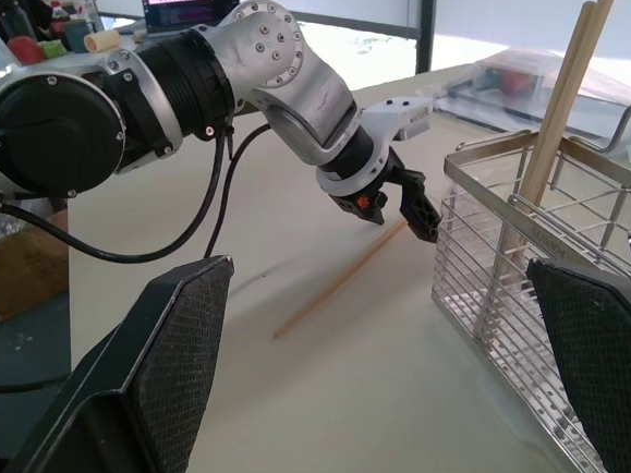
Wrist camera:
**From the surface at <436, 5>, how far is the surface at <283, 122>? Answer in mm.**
900mm.

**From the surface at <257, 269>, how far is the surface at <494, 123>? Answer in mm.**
438mm.

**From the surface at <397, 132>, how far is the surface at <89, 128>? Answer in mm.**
237mm.

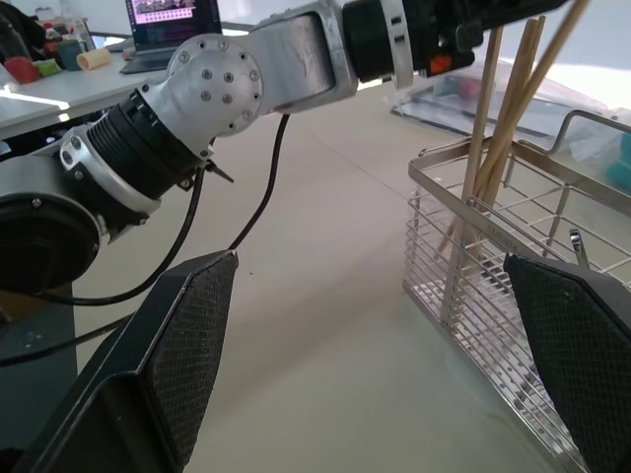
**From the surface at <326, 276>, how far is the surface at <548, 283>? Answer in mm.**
313mm.

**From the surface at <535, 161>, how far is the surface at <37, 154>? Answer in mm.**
314mm.

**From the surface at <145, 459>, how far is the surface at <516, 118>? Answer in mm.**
263mm.

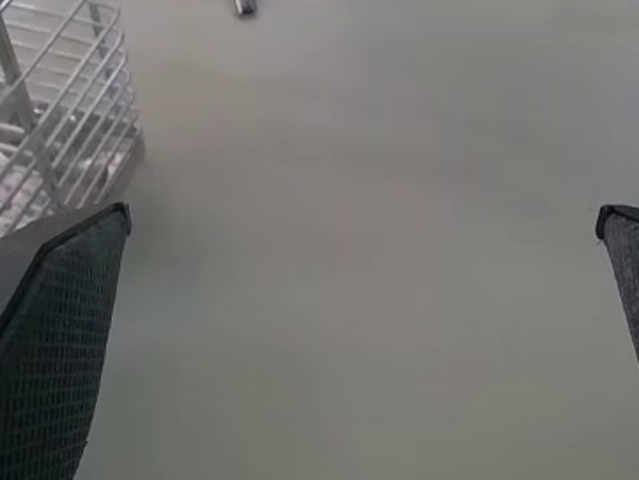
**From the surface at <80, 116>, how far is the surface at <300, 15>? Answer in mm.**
166mm.

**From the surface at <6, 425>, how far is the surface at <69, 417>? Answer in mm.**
14mm.

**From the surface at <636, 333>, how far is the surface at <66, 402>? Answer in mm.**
73mm.

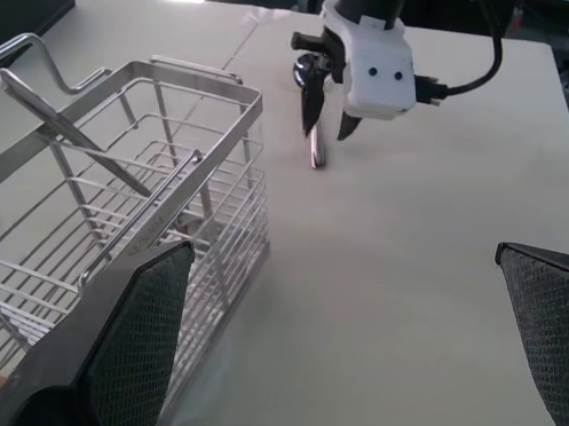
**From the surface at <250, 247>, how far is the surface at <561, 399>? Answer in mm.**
231mm.

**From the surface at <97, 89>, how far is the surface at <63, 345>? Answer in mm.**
208mm.

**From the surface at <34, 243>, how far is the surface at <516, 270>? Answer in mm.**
329mm.

